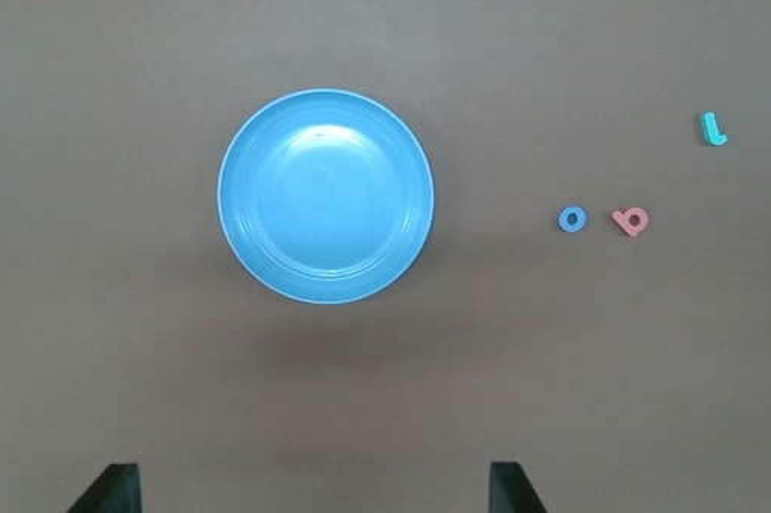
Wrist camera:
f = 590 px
Prompt: What's the remaining forward stroke to the blue plate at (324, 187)? Reply in plain English.
Response: I'd say 402mm.

Prompt: Along the hand's up/down axis, how far is the blue plate from the gripper's pointing line? Reply in plain English.
Response: 87mm up in the tool frame.

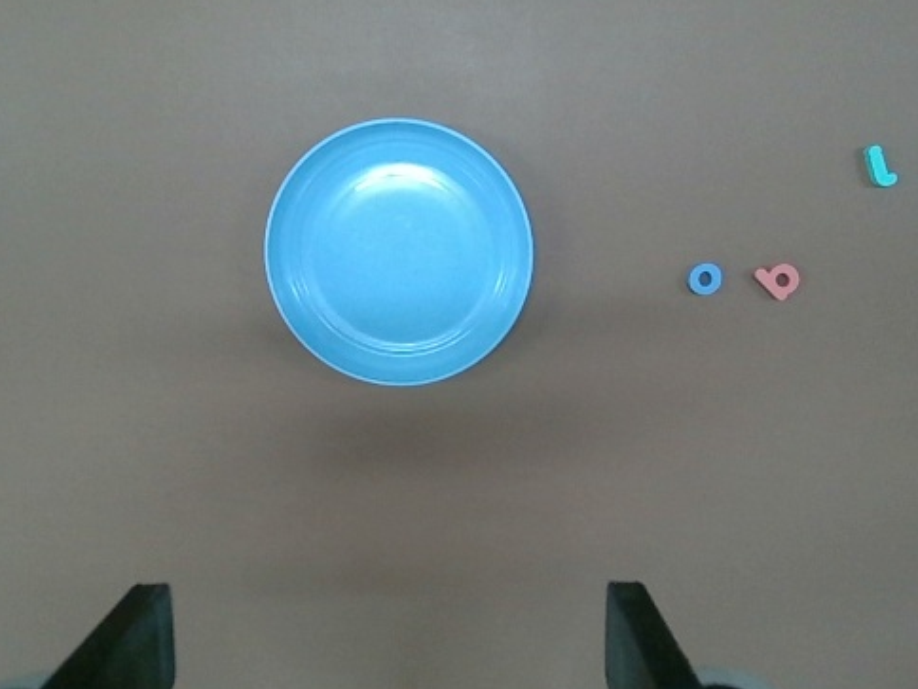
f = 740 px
Prompt: What's the remaining forward stroke to the blue plate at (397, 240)? Reply in plain English.
Response: I'd say 402mm.

Prompt: Along the hand's up/down axis, how far is the blue plate from the gripper's pointing line? Reply in plain English.
Response: 87mm up in the tool frame.

